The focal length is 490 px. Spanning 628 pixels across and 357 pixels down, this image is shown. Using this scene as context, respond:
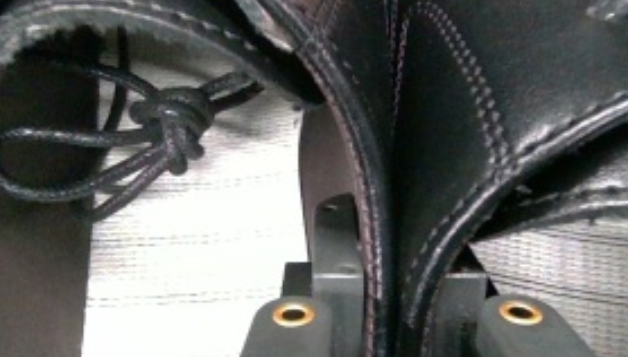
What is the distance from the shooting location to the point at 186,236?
0.760 feet

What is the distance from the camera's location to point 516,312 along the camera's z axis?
73mm

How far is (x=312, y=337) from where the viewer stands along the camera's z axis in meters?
0.07

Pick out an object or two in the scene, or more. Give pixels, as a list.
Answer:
- leather [559,100]

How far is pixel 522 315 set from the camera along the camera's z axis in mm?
73

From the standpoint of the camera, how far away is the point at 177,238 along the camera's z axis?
232mm
